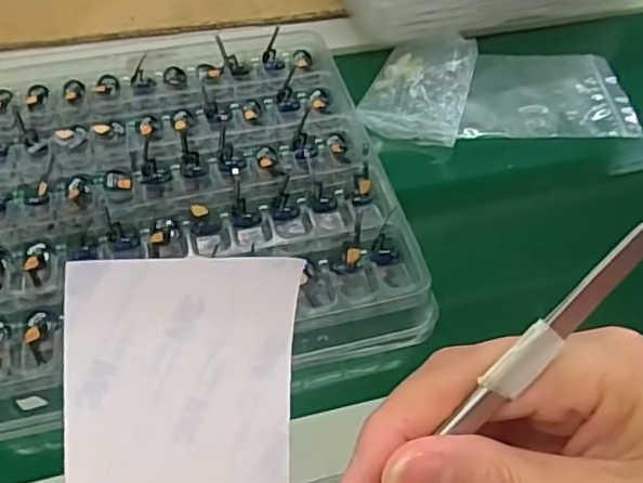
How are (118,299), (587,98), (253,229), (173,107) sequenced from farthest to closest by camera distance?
(587,98), (173,107), (253,229), (118,299)

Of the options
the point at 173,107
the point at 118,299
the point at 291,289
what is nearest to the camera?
the point at 118,299

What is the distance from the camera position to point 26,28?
53.9cm

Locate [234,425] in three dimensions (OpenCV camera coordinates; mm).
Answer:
(-24, 51, 183)

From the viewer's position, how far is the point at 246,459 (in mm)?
185

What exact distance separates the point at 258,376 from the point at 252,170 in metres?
0.26

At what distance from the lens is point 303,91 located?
46.8 cm

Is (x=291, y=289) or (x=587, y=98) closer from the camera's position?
(x=291, y=289)

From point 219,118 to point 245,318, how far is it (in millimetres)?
294

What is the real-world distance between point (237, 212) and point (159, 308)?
23.4 centimetres

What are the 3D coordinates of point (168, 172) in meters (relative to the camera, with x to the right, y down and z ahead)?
(-0.098, -0.044, 0.417)

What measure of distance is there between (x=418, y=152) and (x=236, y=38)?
15.8cm

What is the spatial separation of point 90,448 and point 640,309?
88.8 centimetres

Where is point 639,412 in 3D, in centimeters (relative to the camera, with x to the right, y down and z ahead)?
(7.8, 4.2, 16.0)

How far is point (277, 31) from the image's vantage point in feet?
1.60

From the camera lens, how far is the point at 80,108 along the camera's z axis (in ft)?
1.49

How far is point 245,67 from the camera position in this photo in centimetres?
48.8

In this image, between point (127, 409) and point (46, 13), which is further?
point (46, 13)

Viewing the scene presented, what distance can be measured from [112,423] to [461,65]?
0.42m

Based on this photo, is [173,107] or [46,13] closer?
[173,107]

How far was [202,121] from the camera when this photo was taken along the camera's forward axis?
44.7cm

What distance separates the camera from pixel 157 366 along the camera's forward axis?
17.0 centimetres

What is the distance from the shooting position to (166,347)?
170 mm
